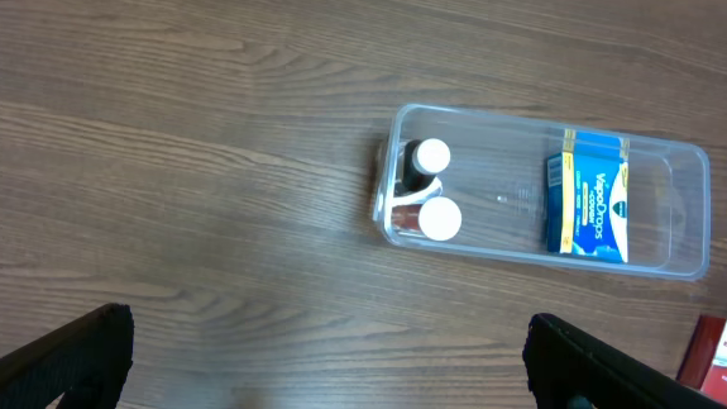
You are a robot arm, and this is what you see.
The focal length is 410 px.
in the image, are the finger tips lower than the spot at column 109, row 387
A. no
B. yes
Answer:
A
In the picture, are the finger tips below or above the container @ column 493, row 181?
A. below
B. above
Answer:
A
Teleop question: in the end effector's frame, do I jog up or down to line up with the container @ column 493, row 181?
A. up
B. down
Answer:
B
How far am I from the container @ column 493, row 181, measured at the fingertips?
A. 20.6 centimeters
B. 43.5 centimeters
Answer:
B
